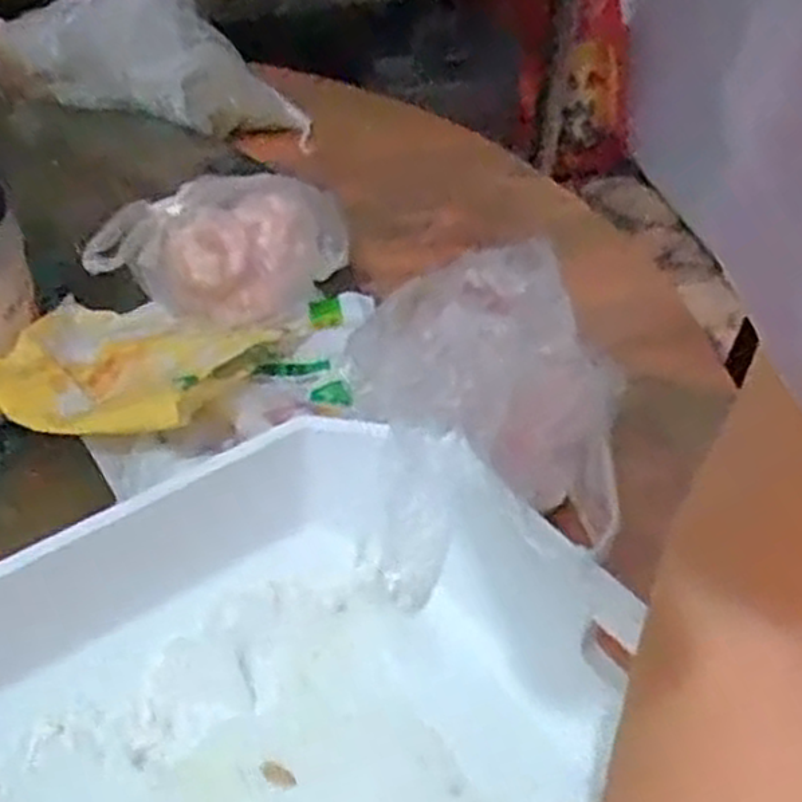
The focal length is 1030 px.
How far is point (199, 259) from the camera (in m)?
0.647
